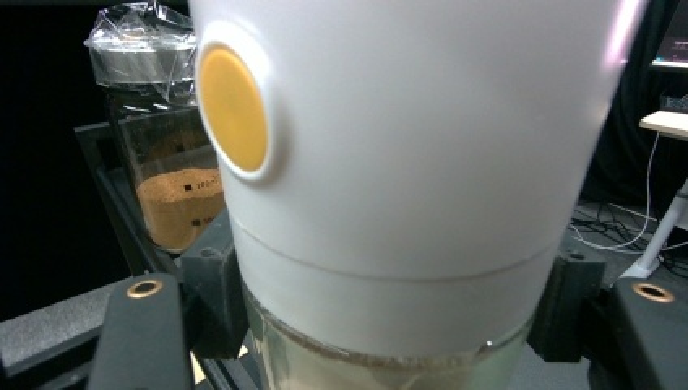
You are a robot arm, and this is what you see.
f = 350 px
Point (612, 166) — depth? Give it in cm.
176.7 centimetres

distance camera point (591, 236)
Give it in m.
1.686 metres

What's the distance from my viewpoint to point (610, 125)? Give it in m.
1.706 metres

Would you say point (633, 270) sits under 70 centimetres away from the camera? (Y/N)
N

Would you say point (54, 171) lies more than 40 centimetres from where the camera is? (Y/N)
Y

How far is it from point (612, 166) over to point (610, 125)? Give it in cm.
21.0 centimetres

